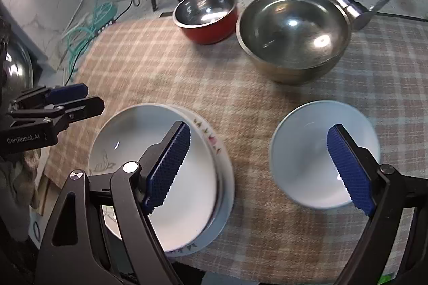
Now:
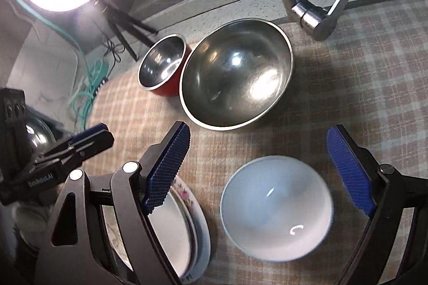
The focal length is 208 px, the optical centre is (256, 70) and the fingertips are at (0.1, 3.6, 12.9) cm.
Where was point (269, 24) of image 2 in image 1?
[330, 1]
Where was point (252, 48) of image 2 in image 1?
[308, 16]
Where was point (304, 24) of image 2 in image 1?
[347, 13]
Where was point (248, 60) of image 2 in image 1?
[303, 24]
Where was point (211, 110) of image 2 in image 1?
[263, 55]
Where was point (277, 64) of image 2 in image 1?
[330, 35]
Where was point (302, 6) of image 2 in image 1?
out of view
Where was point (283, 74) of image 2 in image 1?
[335, 43]
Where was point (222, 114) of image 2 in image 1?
[272, 61]
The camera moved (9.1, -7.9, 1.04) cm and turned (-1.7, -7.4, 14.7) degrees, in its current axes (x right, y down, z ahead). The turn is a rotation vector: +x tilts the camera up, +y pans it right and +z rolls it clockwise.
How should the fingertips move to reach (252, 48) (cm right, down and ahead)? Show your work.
Match in image 1: (308, 16)
Lens distortion: small
Corrected for the turn = (308, 16) rotated by (1.7, 7.4, -14.7) degrees = (321, -8)
Shift in x = 321 - 252 = 69 px
Pixels from centre = 321 - 256 = 65 px
Depth = (focal length * move right - pixels from centre * move ahead) / shift = (208 * 9.1 - 65 * 1.04) / 69 = (1892.8 - 67.6) / 69 = 1825.2 / 69 = 26.5 cm
Right of the camera = (x - centre x) * depth / focal length = (252 - 256) * 26.5 / 208 = -0.5 cm
Down from the camera = (y - centre y) * depth / focal length = (48 - 70) * 26.5 / 208 = -2.8 cm
Offset = (right, down, depth) - fingertips = (-0.5, -2.8, 26.5) - (0.1, 3.6, 12.9) = (-0.6, -6.4, 13.6) cm
Between the fingers? no
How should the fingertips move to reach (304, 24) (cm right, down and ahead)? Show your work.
Match in image 1: (347, 13)
Lens distortion: too large to triangulate
Depth ≈ 27.4 cm
Right of the camera ≈ 6.6 cm
Down from the camera ≈ -6.4 cm
Offset = (right, down, depth) - fingertips = (6.6, -6.4, 27.4) - (0.1, 3.6, 12.9) = (6.5, -10.0, 14.5) cm
Between the fingers? no
